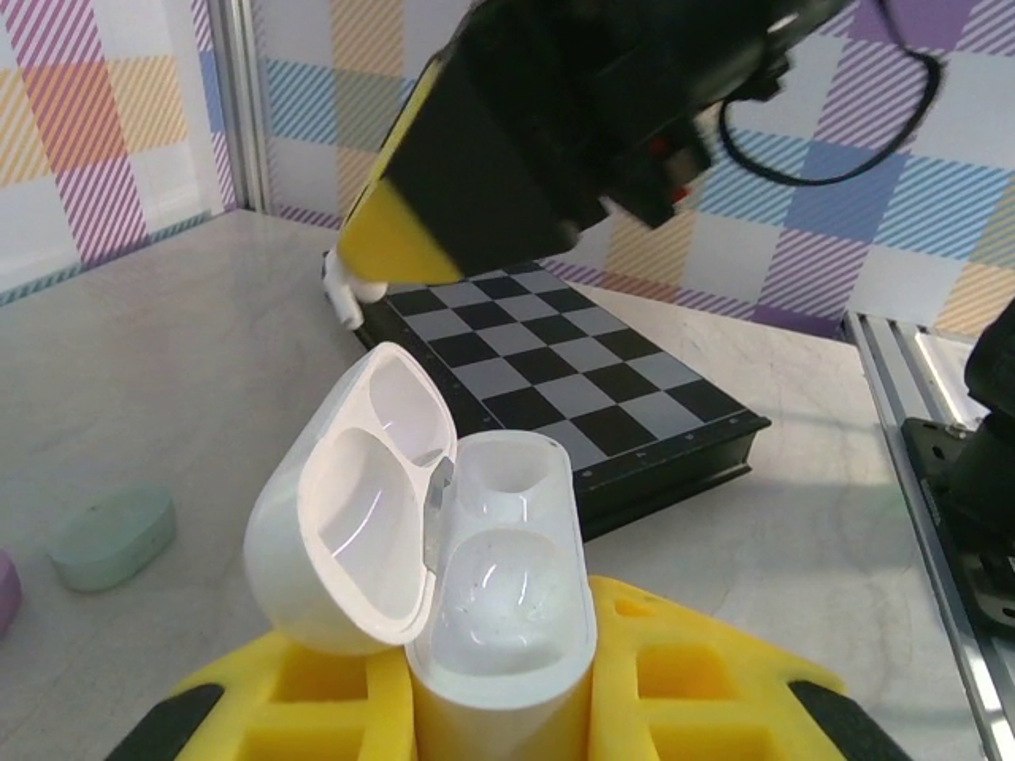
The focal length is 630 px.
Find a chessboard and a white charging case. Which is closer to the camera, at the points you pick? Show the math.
Chessboard: pixel (519, 352), depth ≈ 44.4 cm
White charging case: pixel (397, 531), depth ≈ 7.4 cm
Depths: 7.4 < 44.4
Answer: white charging case
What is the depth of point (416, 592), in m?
0.069
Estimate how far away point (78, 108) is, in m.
0.579
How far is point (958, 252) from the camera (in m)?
0.607
